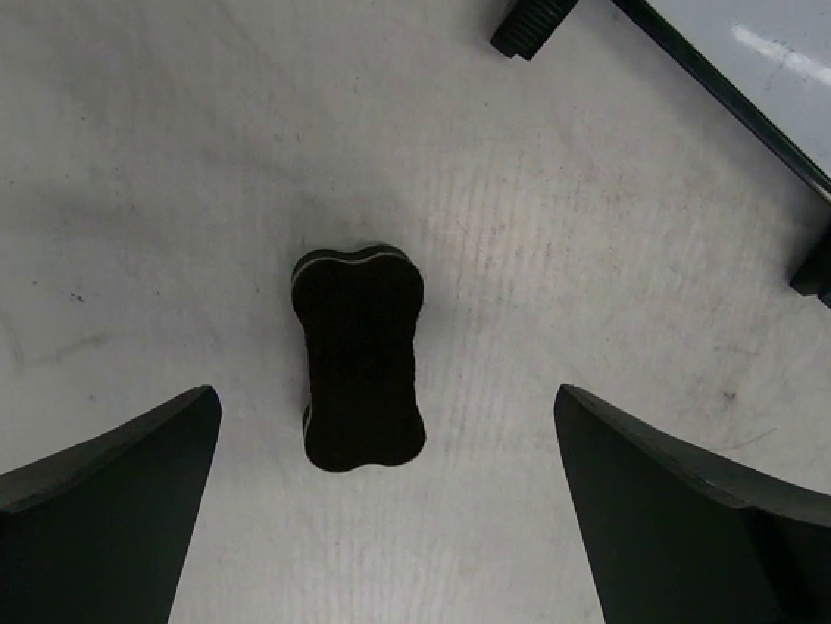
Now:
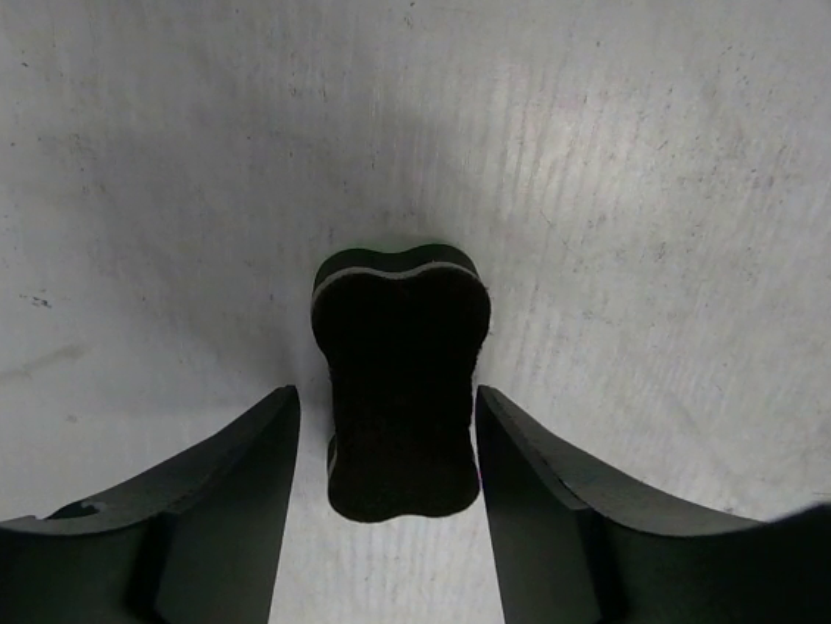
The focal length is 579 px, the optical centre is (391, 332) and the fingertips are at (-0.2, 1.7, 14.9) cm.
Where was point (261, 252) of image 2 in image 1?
[250, 254]
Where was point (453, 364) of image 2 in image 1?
[399, 332]
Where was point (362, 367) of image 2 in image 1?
[330, 333]
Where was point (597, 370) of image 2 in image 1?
[511, 345]
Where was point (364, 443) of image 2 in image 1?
[333, 398]
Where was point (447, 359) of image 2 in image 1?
[394, 328]
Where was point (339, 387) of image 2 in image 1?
[313, 352]
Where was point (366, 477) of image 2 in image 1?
[336, 429]
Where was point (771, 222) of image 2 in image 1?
[623, 228]
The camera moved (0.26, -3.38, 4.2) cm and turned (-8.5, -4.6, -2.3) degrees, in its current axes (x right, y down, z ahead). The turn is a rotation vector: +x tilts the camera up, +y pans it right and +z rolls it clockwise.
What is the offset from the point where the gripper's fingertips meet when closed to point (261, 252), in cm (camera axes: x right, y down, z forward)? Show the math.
Match in image 1: (250, 254)
Lens distortion: small
With the camera's turn undone = (250, 254) rotated by (8.5, 4.6, 2.3) degrees = (300, 161)
Shift in y = 161 - 252 = -91 px
Pixels from centre = 161 - 332 = -171 px
Depth = (focal length * move down - pixels from centre * move ahead) / shift = (579 * (-3.38) - (-171) * 4.2) / (-91) = (-1957.02 - (-718.2)) / (-91) = -1238.82 / (-91) = 13.6 cm
Right of the camera = (x - centre x) * depth / focal length = (261 - 391) * 13.6 / 579 = -3.1 cm
Down from the camera = (y - centre y) * depth / focal length = (252 - 332) * 13.6 / 579 = -1.9 cm
From the fingertips = (right, down, depth) - fingertips = (-3.1, -1.9, 13.6) - (-0.2, 1.7, 14.9) = (-2.9, -3.6, -1.3) cm
If I closed now, would that point be between the fingertips? no
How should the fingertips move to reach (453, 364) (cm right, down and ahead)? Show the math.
Match in image 1: (399, 332)
Lens distortion: small
With the camera's turn undone = (399, 332) rotated by (8.5, 4.6, 2.3) degrees = (448, 247)
Shift in y = 247 - 364 = -117 px
Pixels from centre = 247 - 332 = -85 px
Depth = (focal length * move down - pixels from centre * move ahead) / shift = (579 * (-3.38) - (-85) * 4.2) / (-117) = (-1957.02 - (-357)) / (-117) = -1600.02 / (-117) = 13.7 cm
Right of the camera = (x - centre x) * depth / focal length = (453 - 391) * 13.7 / 579 = 1.5 cm
Down from the camera = (y - centre y) * depth / focal length = (364 - 332) * 13.7 / 579 = 0.8 cm
From the fingertips = (right, down, depth) - fingertips = (1.5, 0.8, 13.7) - (-0.2, 1.7, 14.9) = (1.7, -0.9, -1.2) cm
If I closed now, would that point be between the fingertips? maybe
